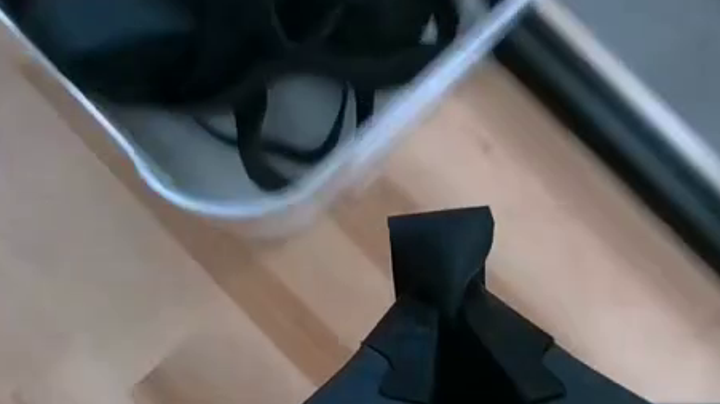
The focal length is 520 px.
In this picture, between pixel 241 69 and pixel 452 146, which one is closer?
pixel 241 69

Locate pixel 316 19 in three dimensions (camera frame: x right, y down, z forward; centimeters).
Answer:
(-1.2, -5.0, 14.6)

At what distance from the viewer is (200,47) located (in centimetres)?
14.7

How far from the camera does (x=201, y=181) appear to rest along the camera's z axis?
184 millimetres

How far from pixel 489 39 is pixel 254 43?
6.3cm

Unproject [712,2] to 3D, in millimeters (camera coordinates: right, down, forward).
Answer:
(954, -541, 1333)

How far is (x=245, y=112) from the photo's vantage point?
0.541ft

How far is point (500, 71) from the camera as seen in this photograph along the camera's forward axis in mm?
213

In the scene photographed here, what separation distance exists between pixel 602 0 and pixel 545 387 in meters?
1.45

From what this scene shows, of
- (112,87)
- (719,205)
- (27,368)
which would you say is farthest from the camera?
(719,205)

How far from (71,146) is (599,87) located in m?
0.20

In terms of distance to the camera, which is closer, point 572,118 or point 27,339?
point 27,339

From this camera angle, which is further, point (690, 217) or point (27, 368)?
point (690, 217)

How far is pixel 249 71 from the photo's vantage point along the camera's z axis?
5.83 inches

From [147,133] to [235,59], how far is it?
5.7 cm

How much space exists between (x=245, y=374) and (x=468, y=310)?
0.11 m

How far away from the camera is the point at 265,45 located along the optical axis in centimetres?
14.4

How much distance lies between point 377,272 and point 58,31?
4.62 inches

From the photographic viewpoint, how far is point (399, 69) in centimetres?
15.4

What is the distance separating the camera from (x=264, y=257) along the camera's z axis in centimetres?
18.4

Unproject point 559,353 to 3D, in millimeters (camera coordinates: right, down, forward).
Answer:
(27, 21, 69)

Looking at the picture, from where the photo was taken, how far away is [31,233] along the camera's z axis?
0.583ft

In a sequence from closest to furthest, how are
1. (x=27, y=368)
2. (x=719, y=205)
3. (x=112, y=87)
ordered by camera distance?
(x=112, y=87), (x=27, y=368), (x=719, y=205)
